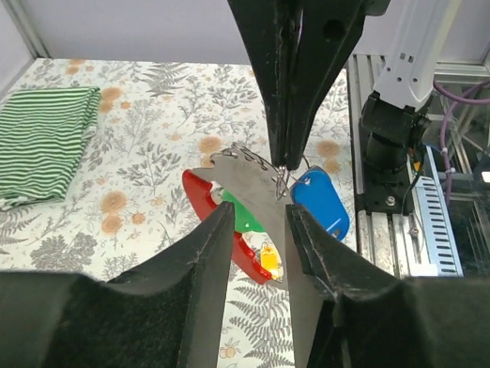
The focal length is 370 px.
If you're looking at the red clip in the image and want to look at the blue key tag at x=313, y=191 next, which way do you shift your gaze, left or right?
Right.
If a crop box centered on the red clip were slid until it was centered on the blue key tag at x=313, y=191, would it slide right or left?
Right.
